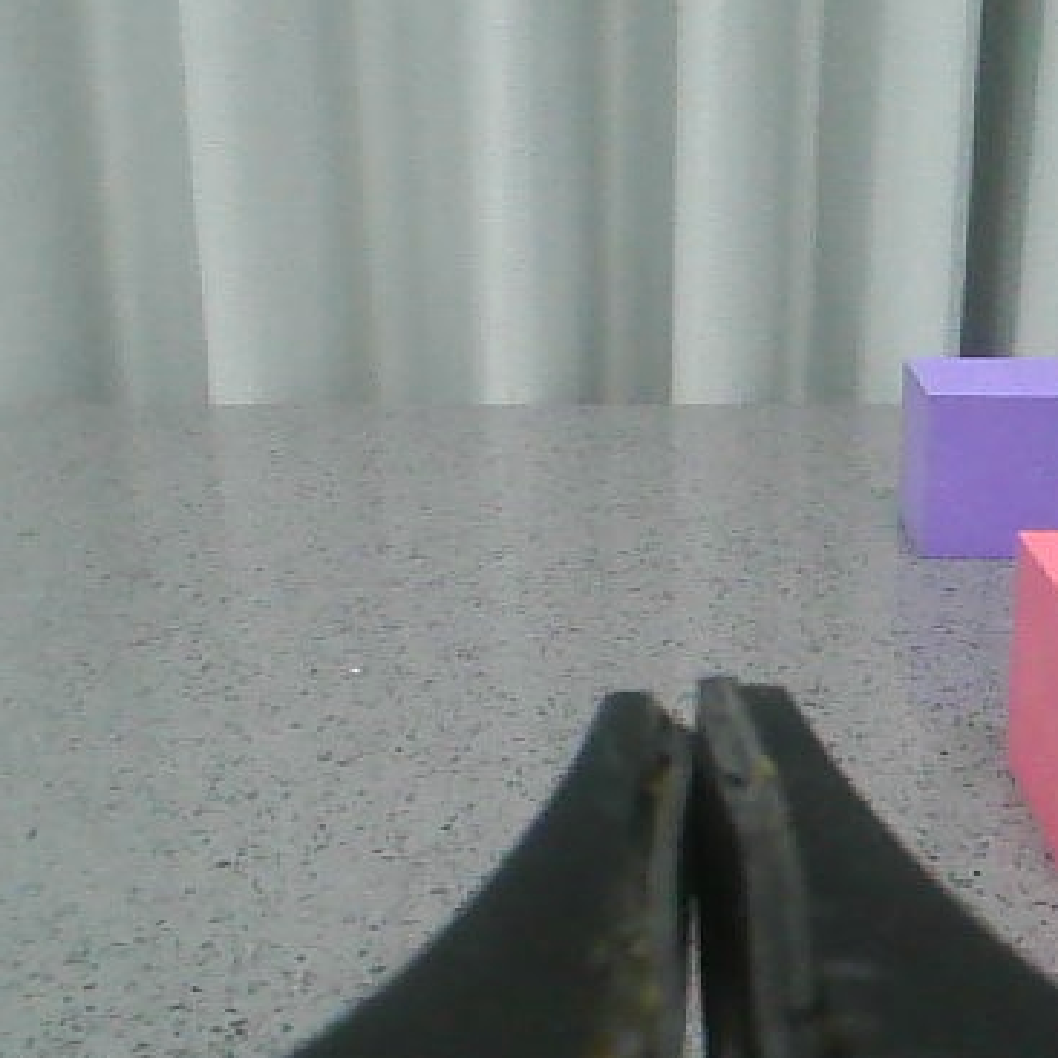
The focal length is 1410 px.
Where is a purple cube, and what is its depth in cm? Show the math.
Location: (1004, 430)
Endpoints: (1004, 358), (1004, 557)
Span in pixels = 557 - 358 = 199 px
Physical span ≈ 7.3 cm
Depth = focal length × physical span / span in pixels = 1410 × 7.3 / 199 = 51.7 cm
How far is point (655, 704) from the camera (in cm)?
11.2
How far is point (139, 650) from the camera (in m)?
0.419
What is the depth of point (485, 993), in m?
0.069
